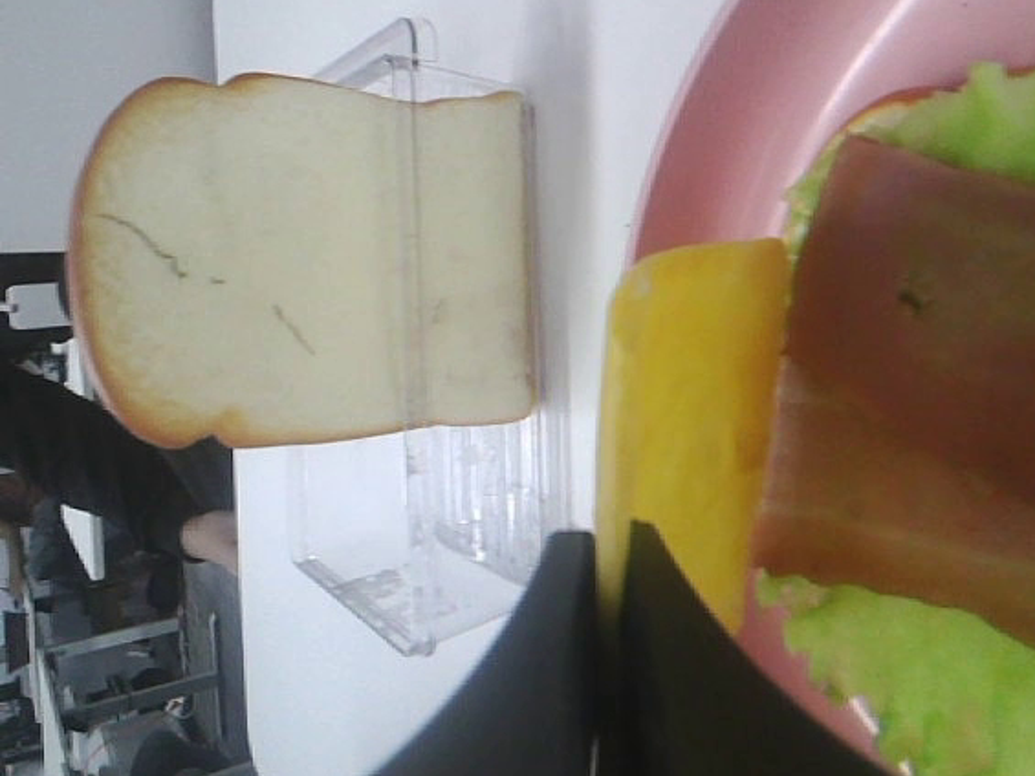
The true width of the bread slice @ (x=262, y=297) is 132 millimeters.
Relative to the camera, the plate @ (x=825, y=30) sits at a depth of 178 millimeters.
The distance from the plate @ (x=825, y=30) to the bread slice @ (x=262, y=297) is 159 millimeters.
